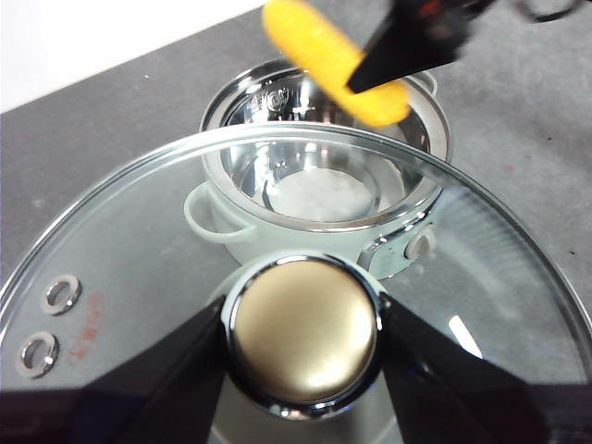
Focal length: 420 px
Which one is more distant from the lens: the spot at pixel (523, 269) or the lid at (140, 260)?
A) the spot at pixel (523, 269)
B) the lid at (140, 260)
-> B)
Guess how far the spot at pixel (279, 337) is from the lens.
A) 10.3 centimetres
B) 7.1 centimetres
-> A)
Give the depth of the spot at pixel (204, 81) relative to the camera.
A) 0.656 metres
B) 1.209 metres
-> A)
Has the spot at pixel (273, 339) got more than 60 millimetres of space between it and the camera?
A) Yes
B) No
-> A)
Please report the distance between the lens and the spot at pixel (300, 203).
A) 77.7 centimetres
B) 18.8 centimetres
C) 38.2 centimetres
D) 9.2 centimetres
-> C)
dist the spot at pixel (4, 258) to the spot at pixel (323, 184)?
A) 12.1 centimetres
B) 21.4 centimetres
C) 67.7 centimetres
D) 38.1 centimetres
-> D)
